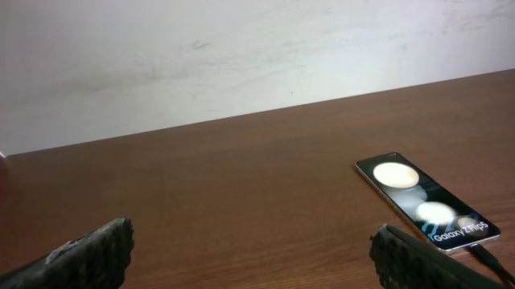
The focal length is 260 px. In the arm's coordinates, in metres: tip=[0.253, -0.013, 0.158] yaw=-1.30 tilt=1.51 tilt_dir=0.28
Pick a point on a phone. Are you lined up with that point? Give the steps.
Phone: pixel (446, 220)
Where the gripper would land, going straight down: below the picture
Gap right in the picture ~ 0.183 m
Gap up in the picture ~ 0.139 m
Picture right, in the arm's axes = (cos(yaw), sin(yaw)) = (cos(-1.30), sin(-1.30)) = (0.267, -0.964)
Picture up, in the arm's axes = (-sin(yaw), cos(yaw)) = (0.964, 0.267)
Move = gap right * picture right + gap up * picture up = 0.183 * (0.267, -0.964) + 0.139 * (0.964, 0.267) = (0.183, -0.139) m
New position = tip + move = (0.253, -0.013) + (0.183, -0.139) = (0.436, -0.152) m
Length of the move = sqrt(0.183**2 + (-0.139)**2) = 0.230 m
Lined up (within 0.02 m)? 0.230 >= 0.02, so no
